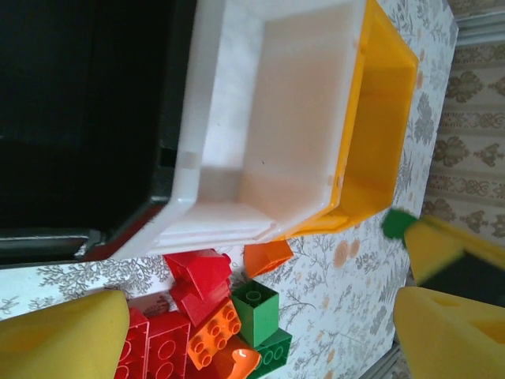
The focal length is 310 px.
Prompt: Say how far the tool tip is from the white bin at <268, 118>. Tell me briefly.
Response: From the fingertips, the distance to the white bin at <268, 118> comes to 16.7 cm.

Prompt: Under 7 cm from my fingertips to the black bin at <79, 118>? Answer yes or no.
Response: no

